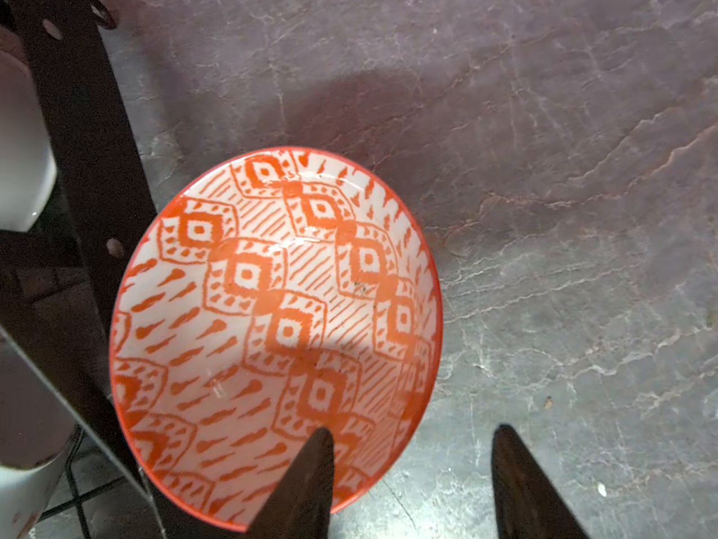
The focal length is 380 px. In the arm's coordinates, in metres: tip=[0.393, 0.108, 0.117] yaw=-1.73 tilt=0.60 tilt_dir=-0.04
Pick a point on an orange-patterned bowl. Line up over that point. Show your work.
Orange-patterned bowl: at (277, 316)
Going straight down, the gripper lands at: (408, 423)
Error right in the picture ≈ -0.064 m
Error up in the picture ≈ 0.025 m
Picture right, in the arm's axes = (cos(yaw), sin(yaw)) = (cos(-1.73), sin(-1.73)) = (-0.159, -0.987)
Picture up, in the arm's axes = (-sin(yaw), cos(yaw)) = (0.987, -0.159)
Move = error right · picture right + error up · picture up = -0.064 · (-0.159, -0.987) + 0.025 · (0.987, -0.159) = (0.035, 0.059) m
Goal = tip + move = (0.393, 0.108) + (0.035, 0.059) = (0.428, 0.167) m
Length of the move = √(0.035² + 0.059²) = 0.069 m
Lined up before moving (within 0.02 m)? 0.069 ≥ 0.02, so no
